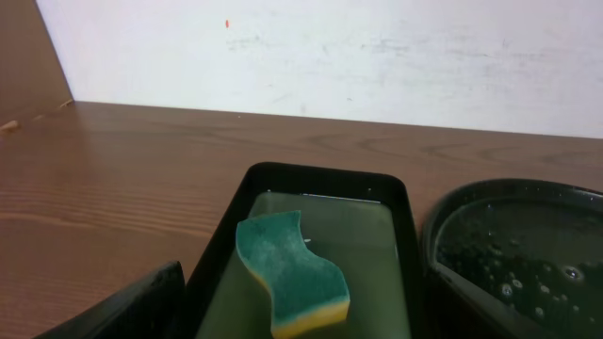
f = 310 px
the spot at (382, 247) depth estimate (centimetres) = 33
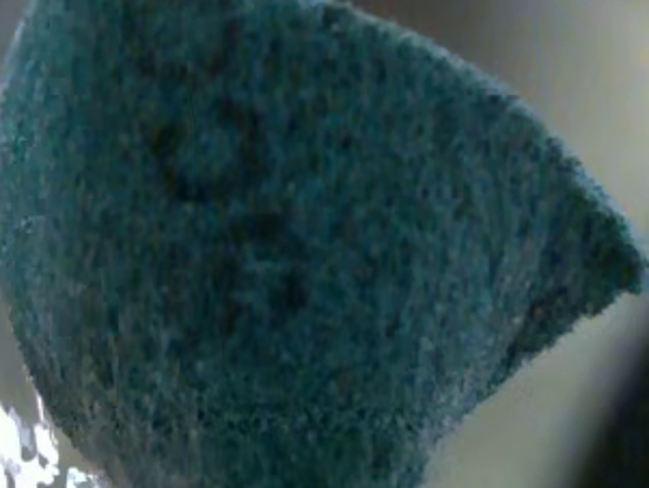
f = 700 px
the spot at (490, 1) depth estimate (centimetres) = 19
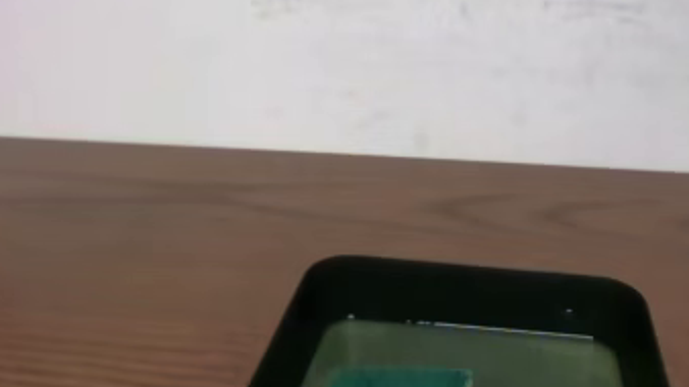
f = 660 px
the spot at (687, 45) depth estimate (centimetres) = 53
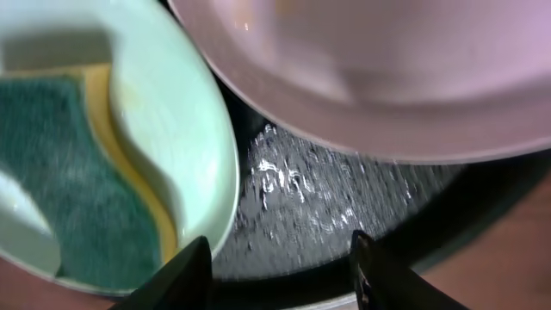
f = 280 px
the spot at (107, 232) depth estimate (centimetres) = 14
